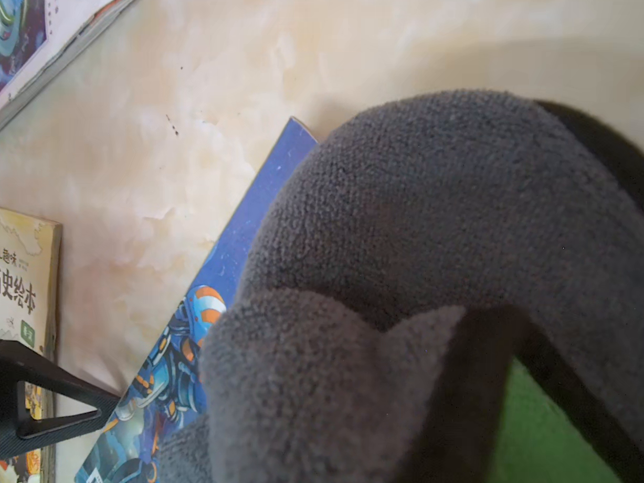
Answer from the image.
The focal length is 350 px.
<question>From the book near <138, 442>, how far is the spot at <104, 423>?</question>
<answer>around 4.0 cm</answer>
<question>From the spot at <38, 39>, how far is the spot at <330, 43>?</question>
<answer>around 22.5 cm</answer>
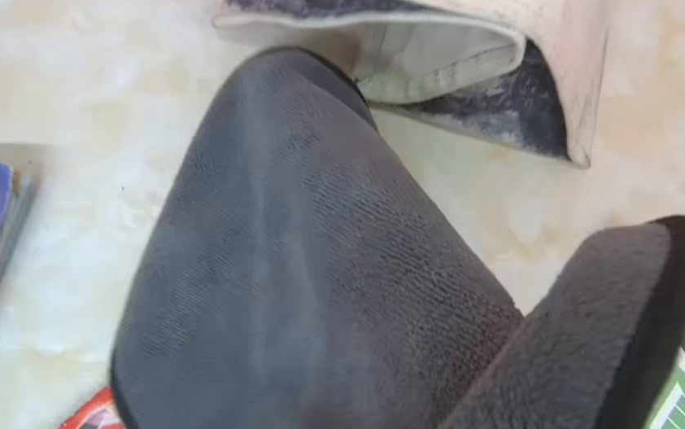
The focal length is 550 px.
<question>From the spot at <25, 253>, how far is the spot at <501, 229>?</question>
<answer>around 26.9 cm</answer>
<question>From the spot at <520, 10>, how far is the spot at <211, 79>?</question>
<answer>around 18.7 cm</answer>
